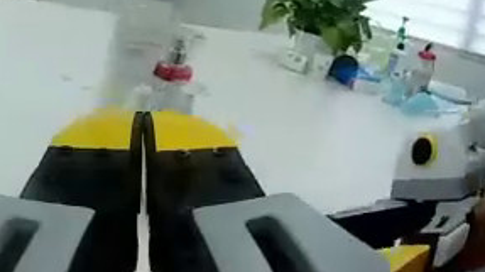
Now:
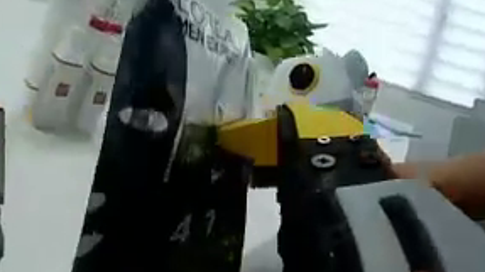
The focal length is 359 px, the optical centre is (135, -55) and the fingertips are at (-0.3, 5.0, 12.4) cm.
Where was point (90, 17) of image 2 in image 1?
[154, 66]
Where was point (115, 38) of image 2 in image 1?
[185, 87]
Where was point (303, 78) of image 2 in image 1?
[424, 151]
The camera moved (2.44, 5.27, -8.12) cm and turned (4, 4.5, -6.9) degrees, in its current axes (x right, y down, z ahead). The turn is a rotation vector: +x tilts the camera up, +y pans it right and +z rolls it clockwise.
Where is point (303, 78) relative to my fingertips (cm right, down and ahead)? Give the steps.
In image 1: (424, 151)
Lens distortion: too large to triangulate
Estimated depth ~ 24.3 cm
Right of the camera ~ 13.0 cm
Down from the camera ~ 10.4 cm
Offset = (right, down, depth) - fingertips = (13.0, 10.4, 24.3) - (-0.3, 5.0, 12.4) = (13.3, 5.4, 11.9) cm
Is that point where the fingertips would close? no
